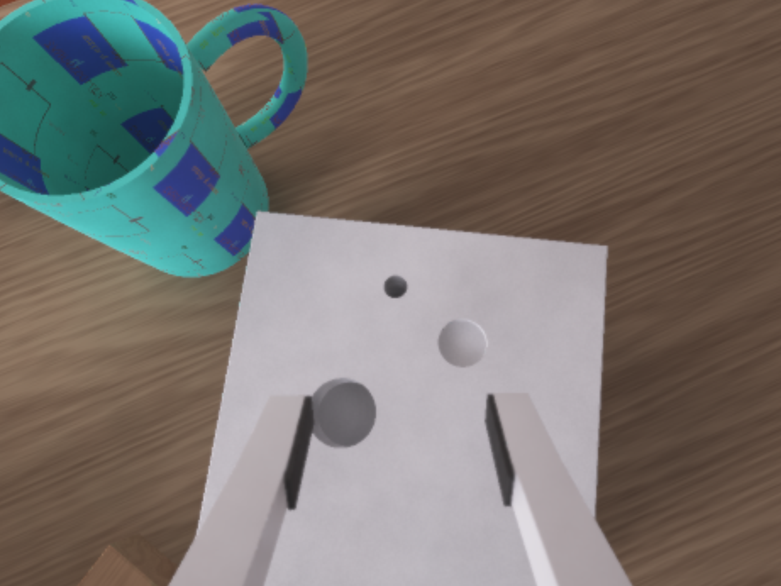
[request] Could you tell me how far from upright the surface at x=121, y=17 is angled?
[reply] around 1°
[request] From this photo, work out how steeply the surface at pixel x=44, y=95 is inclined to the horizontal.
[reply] around 88°
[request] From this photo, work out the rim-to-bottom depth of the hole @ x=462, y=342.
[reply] around 3 millimeters
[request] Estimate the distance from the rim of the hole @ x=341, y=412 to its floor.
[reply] around 18 millimeters
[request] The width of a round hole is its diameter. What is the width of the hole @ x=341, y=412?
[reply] around 23 millimeters
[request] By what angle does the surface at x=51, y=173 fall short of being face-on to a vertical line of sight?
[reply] around 88°
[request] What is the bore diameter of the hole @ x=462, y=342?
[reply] around 16 millimeters
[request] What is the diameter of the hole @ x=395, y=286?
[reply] around 8 millimeters
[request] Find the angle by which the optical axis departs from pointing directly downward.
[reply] around 15°
